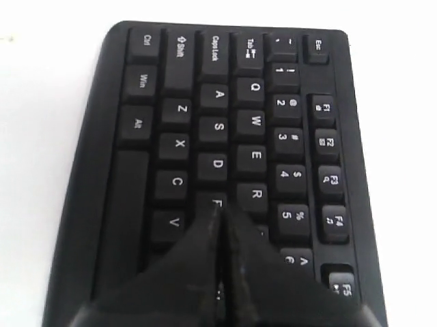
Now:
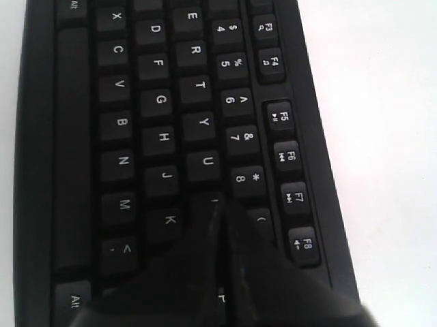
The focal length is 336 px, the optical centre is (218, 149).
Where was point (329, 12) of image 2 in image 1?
[390, 160]
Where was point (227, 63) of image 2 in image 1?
[289, 214]
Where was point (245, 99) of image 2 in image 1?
[305, 259]
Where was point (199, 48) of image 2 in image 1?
[260, 191]
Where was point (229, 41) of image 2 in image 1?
[293, 189]
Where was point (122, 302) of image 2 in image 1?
on the gripper
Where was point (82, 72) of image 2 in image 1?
[137, 202]
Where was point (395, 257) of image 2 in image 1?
out of view
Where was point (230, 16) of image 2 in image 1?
[295, 160]
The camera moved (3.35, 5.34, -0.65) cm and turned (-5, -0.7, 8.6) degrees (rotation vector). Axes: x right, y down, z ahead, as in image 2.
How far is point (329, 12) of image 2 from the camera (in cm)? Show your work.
In image 1: (390, 160)
Lens distortion: small
Without the rotation = (390, 160) rotated by (5, 0.7, -8.6) degrees = (393, 104)
Disparity in y = 104 - 12 = 92 px
Pixels from centre = 104 - 149 = -45 px
Depth = (focal length * move down - pixels from centre * move ahead) / disparity = (336 * 5.34 - (-45) * (-0.65)) / 92 = (1794.24 - 29.25) / 92 = 1764.99 / 92 = 19.2 cm
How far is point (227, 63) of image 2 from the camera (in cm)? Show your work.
In image 1: (289, 214)
Lens distortion: small
Without the rotation = (289, 214) rotated by (5, 0.7, -8.6) degrees = (299, 173)
Disparity in y = 173 - 63 = 110 px
Pixels from centre = 173 - 149 = 24 px
Depth = (focal length * move down - pixels from centre * move ahead) / disparity = (336 * 5.34 - 24 * (-0.65)) / 110 = (1794.24 - (-15.6)) / 110 = 1809.84 / 110 = 16.5 cm
